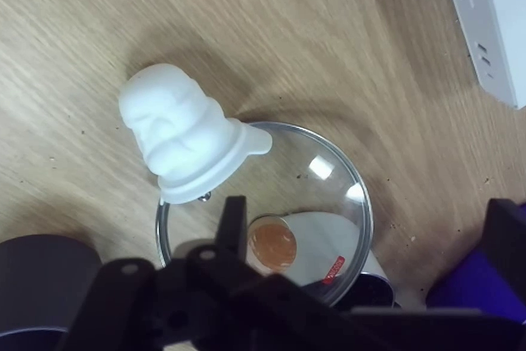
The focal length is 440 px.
A gripper closing on the brown knob needs an opening of about 3.0 cm.
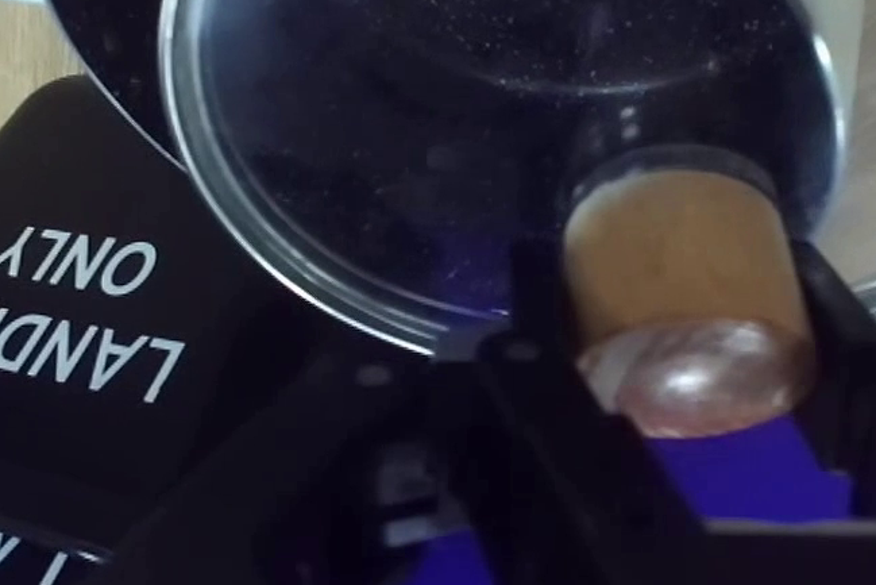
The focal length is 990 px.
A gripper closing on the wooden knob needs an opening of about 3.4 cm.
